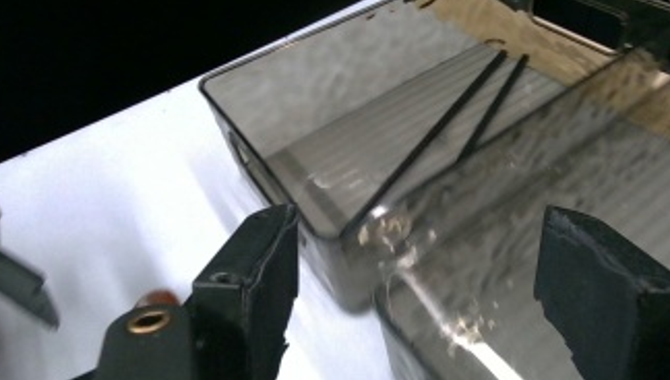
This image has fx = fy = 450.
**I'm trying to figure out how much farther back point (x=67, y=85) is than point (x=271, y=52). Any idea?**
141 millimeters

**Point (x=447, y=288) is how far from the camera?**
212 millimeters

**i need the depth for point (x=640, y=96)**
282 millimeters

